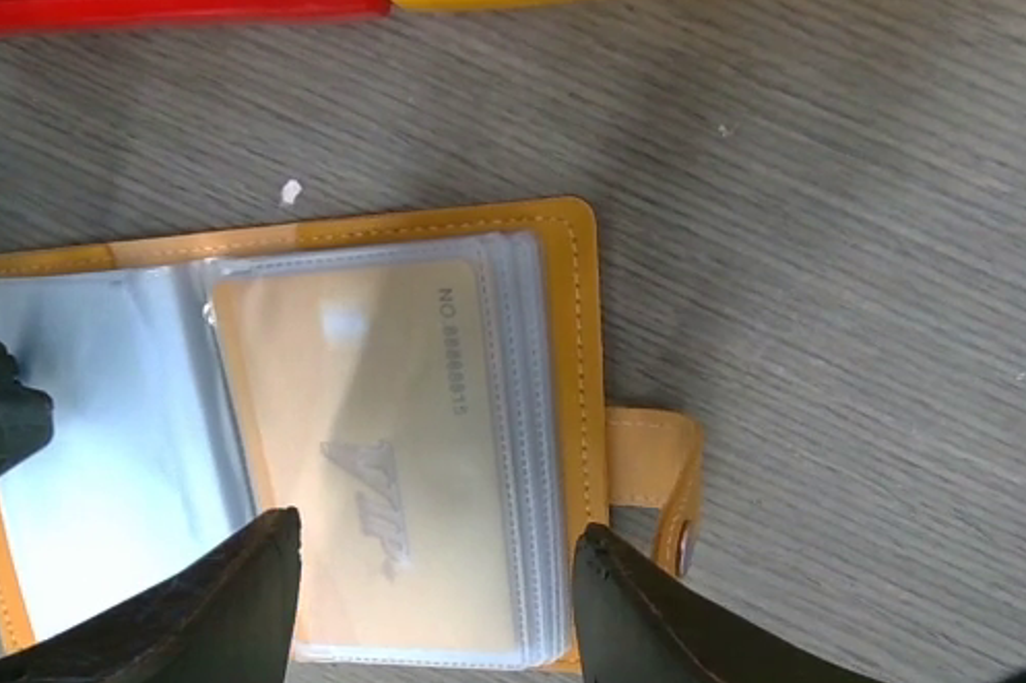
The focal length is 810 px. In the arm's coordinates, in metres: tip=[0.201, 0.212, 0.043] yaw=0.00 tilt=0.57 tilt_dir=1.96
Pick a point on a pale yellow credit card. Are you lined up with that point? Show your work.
Pale yellow credit card: at (358, 370)
Where the gripper would land: (453, 500)
Gap right in the image ≈ -0.019 m
Gap up in the image ≈ 0.027 m
Image right, in the arm's axes = (cos(yaw), sin(yaw)) = (cos(0.00), sin(0.00)) = (1.000, 0.000)
Image up, in the arm's axes = (-sin(yaw), cos(yaw)) = (0.000, 1.000)
Move = gap right × image right + gap up × image up = -0.019 × (1.000, 0.000) + 0.027 × (0.000, 1.000) = (-0.019, 0.027) m
New position = tip + move = (0.201, 0.212) + (-0.019, 0.027) = (0.182, 0.239) m
Distance to move = √((-0.019)² + 0.027²) = 0.033 m
Lined up (within 0.02 m)? 0.033 ≥ 0.02, so no
